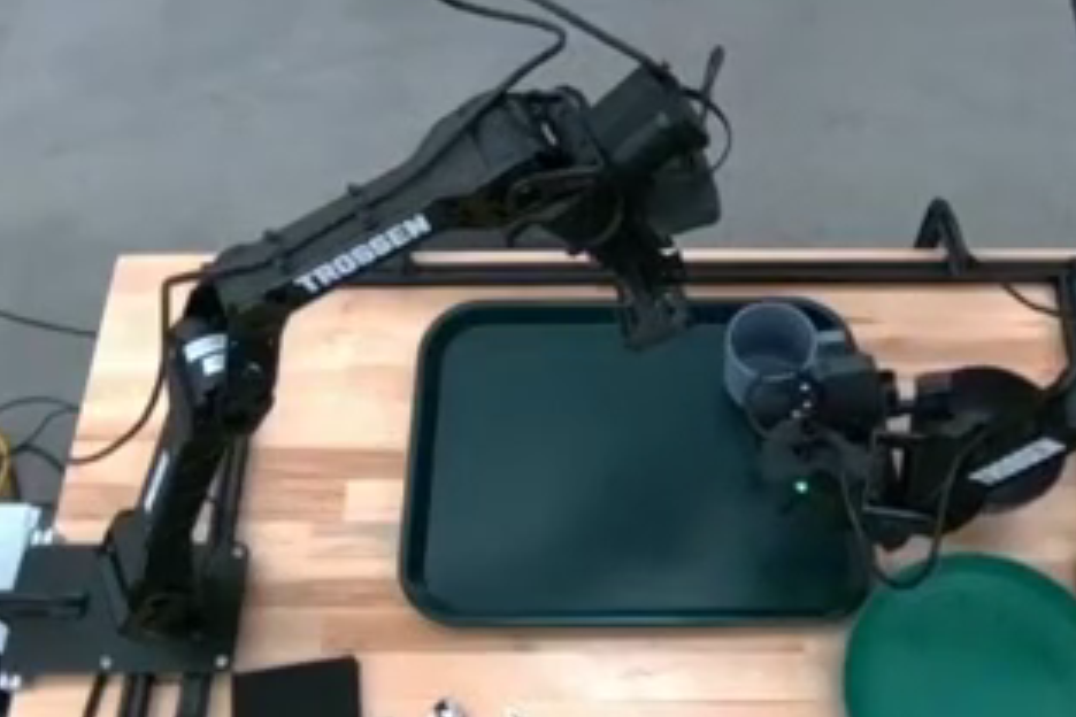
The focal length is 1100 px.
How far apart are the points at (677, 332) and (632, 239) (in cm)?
7.6
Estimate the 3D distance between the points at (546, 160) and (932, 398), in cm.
46.4
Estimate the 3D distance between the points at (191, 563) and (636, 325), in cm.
42.4
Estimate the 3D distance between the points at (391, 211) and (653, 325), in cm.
21.7
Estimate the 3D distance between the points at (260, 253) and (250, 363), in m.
0.072
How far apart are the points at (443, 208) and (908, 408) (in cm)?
50.3
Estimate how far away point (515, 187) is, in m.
0.677
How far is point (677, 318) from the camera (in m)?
0.810
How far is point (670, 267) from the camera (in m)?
0.846
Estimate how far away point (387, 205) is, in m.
0.688
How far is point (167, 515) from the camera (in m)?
0.850
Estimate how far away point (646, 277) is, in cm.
83.8
